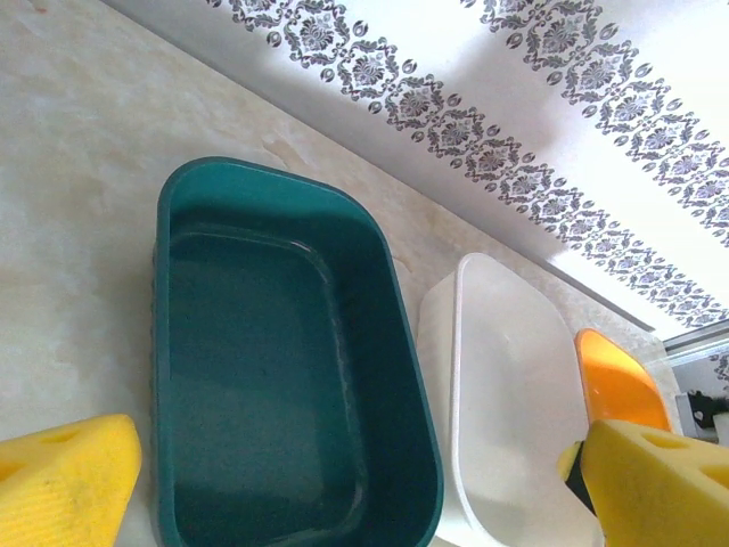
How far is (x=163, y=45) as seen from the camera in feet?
1.276

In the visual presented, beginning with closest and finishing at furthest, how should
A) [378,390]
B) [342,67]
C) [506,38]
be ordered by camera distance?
[378,390] → [506,38] → [342,67]

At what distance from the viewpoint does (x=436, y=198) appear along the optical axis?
0.561 m

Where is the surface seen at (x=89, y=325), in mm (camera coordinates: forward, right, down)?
(254, -153, 27)

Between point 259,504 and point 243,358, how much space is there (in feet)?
0.293

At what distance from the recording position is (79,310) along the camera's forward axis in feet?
0.836

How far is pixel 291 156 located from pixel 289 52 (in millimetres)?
102

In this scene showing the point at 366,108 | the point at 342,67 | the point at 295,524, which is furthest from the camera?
the point at 366,108

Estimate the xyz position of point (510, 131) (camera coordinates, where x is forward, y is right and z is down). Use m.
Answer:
(0.485, 0.167, -0.158)

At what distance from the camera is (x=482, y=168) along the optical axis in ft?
1.728

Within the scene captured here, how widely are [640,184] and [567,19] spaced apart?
0.785 feet

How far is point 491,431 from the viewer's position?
1.340ft

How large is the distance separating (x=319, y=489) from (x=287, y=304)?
0.130 meters

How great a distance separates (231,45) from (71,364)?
325 millimetres

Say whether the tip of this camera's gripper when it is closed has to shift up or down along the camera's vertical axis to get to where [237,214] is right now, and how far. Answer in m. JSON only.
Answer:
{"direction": "up", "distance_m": 0.079}

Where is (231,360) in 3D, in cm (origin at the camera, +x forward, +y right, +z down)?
(29.3, -8.2, 5.4)

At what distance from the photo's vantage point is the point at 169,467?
0.611ft

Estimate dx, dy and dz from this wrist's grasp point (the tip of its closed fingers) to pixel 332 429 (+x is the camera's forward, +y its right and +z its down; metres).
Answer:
(0.219, -0.018, 0.072)

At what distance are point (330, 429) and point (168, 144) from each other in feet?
0.810

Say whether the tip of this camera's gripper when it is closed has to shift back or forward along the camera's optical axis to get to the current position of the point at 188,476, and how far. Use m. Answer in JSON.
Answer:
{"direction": "forward", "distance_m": 0.154}

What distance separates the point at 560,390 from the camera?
429mm

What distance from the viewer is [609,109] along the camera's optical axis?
45.7 centimetres

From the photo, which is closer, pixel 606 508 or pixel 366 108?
pixel 606 508

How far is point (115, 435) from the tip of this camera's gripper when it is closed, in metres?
0.048

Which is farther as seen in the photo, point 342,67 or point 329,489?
point 342,67

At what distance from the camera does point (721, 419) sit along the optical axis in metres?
0.317

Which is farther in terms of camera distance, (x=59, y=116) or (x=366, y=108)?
(x=366, y=108)
